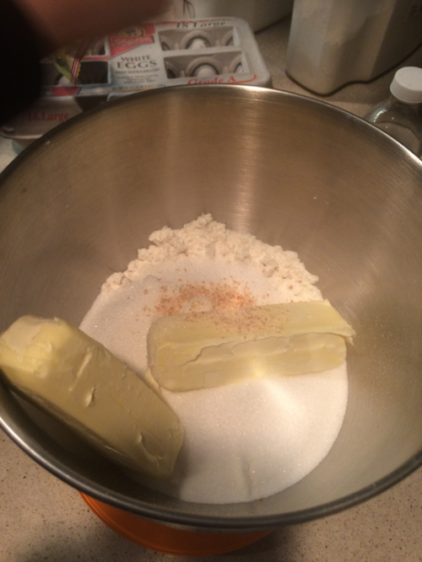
Prompt: Could you estimate how far the spot at pixel column 388, row 217 is from the camera? Reply in plain English.
Response: Looks like 0.305 m.

Prompt: Could you estimate how far the stick of butter at column 245, row 343 is from the camera? Reply in plain English.
Response: Looks like 0.301 m.

Prompt: Could you estimate how far the spot at pixel column 161, row 104 is from the camera? Reply in plain English.
Response: Looks like 0.311 m.

